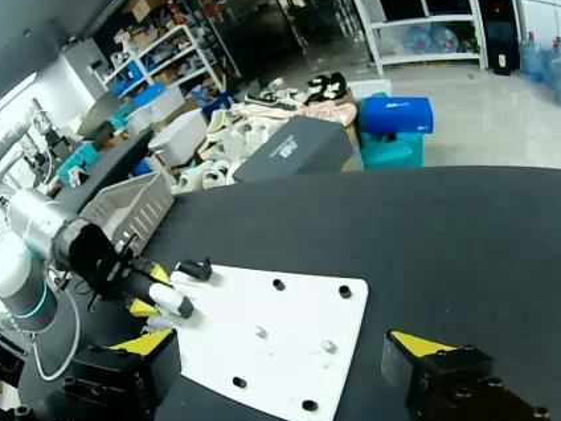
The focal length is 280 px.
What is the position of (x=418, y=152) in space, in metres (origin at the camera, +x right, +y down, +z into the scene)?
(0.632, -0.274, 1.156)

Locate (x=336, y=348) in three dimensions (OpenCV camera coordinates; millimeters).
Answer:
(53, 130, 236)

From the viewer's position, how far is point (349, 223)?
354 mm

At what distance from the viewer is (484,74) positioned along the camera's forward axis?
1.927 metres

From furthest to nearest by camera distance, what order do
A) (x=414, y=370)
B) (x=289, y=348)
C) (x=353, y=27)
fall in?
(x=353, y=27)
(x=289, y=348)
(x=414, y=370)

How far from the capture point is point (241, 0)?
3.310m

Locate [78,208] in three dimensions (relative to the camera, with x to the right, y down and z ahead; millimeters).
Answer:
(-982, -30, 1105)

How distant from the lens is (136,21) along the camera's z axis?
9.864ft

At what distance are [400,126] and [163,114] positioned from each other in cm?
220.3

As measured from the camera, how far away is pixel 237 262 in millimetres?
387

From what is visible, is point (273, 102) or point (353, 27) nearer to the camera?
point (273, 102)

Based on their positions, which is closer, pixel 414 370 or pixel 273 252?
pixel 414 370

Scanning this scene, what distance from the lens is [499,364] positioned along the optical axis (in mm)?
161

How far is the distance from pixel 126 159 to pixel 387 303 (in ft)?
4.988

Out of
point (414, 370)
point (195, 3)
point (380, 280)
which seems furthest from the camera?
point (195, 3)

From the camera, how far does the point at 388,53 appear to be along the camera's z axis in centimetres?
256.4

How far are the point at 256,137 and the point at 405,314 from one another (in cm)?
86.2

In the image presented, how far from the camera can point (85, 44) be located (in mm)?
3539

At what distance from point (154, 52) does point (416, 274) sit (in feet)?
14.575

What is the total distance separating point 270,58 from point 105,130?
281.3cm

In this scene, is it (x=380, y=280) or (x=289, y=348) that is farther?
(x=380, y=280)

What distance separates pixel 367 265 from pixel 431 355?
23.3 cm

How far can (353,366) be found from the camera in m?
0.225
